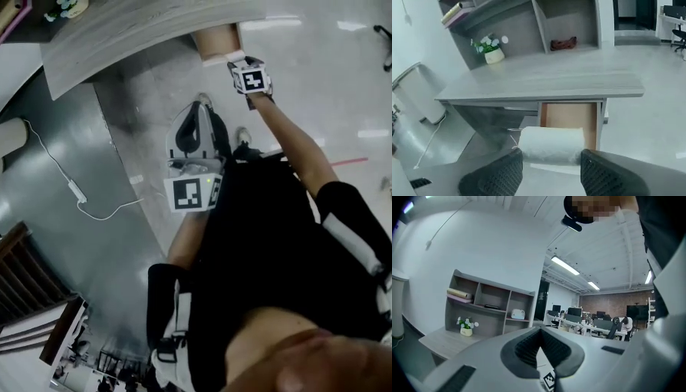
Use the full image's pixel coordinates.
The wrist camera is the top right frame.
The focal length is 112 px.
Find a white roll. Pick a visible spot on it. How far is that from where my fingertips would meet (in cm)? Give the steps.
Where the fingertips would meet: pixel (548, 145), depth ≈ 10.7 cm
White roll: pixel (550, 143), depth ≈ 9.0 cm
Forward = object depth - fingertip depth = 9.0 - 10.7 = -1.7 cm
Right of the fingertips ≈ 0.2 cm
Down from the fingertips ≈ -1.1 cm
Total distance = √(forward² + right² + down²) = √((-1.7)² + 0.2² + (-1.1)²) = 2.0 cm
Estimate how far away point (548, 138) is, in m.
0.092
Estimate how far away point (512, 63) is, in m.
0.521
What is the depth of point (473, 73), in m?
0.594
